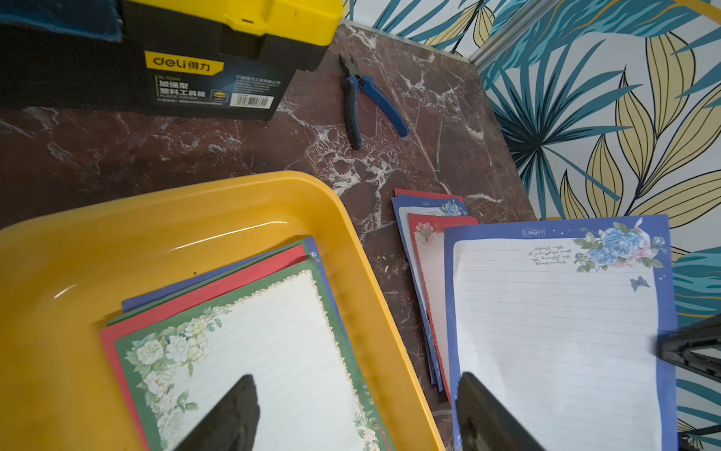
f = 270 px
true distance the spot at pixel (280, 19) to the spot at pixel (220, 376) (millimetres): 265
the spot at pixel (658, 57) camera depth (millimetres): 519
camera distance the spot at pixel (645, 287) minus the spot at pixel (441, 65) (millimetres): -404
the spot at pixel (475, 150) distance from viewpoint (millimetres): 594
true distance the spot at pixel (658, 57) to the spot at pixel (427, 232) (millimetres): 550
